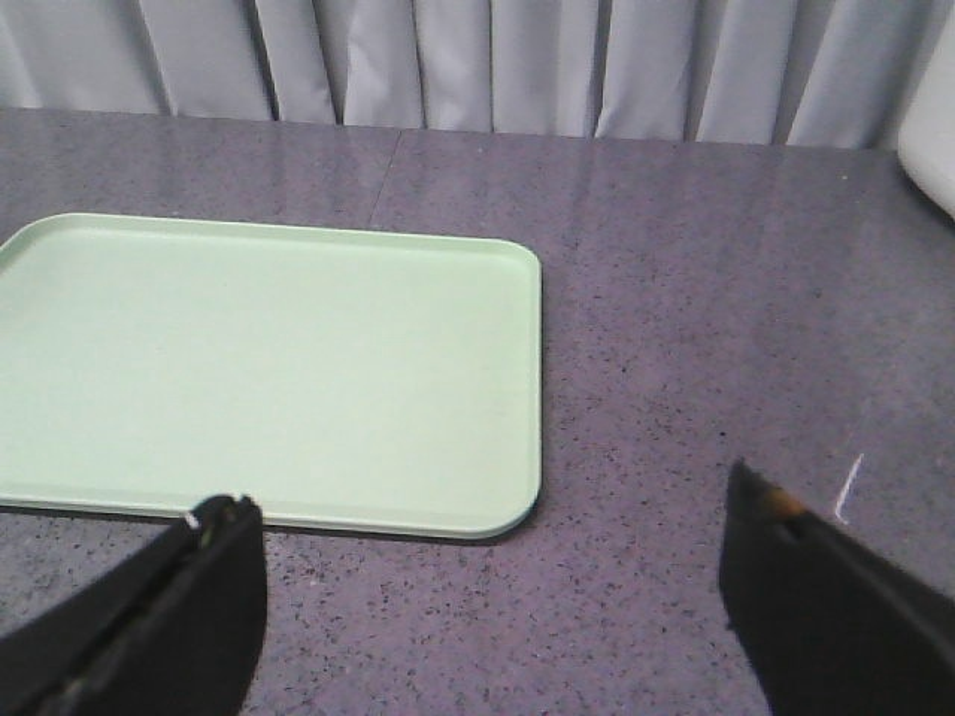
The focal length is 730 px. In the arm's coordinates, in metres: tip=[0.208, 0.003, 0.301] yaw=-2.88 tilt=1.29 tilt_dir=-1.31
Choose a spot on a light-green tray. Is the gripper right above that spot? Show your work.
Light-green tray: pixel (336, 376)
Where the gripper would land: below the image
Offset right in the image ≈ -0.088 m
Offset up in the image ≈ 0.260 m
Image right, in the arm's axes = (cos(yaw), sin(yaw)) = (cos(-2.88), sin(-2.88)) = (-0.966, -0.259)
Image up, in the arm's axes = (-sin(yaw), cos(yaw)) = (0.259, -0.966)
Move = offset right · image right + offset up · image up = -0.088 · (-0.966, -0.259) + 0.260 · (0.259, -0.966) = (0.152, -0.228) m
Goal = tip + move = (0.208, 0.003) + (0.152, -0.228) = (0.360, -0.225) m
Length of the move = √(0.152² + (-0.228)²) = 0.274 m
Lined up (within 0.02 m)? 0.274 ≥ 0.02, so no
